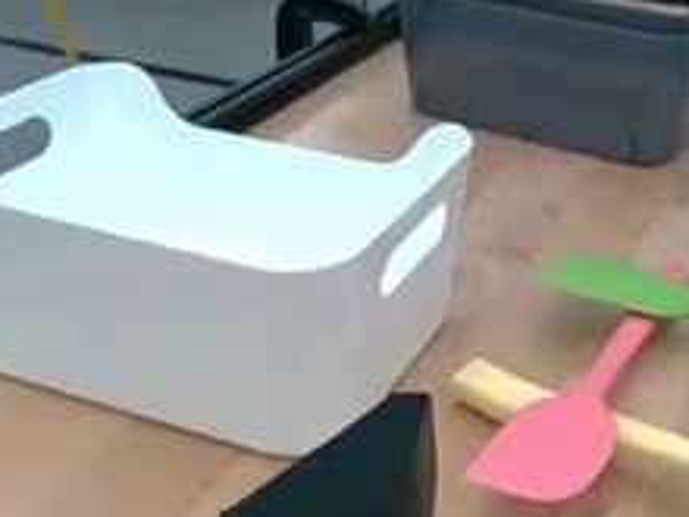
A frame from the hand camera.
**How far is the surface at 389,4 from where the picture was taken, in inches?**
roughly 29 inches

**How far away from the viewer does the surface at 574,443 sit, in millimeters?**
roughly 314 millimeters

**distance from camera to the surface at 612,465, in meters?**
roughly 0.34 meters

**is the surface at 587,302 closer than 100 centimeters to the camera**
yes

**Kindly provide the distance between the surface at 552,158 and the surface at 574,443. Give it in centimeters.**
roughly 28 centimeters

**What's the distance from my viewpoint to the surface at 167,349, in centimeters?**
roughly 34 centimeters

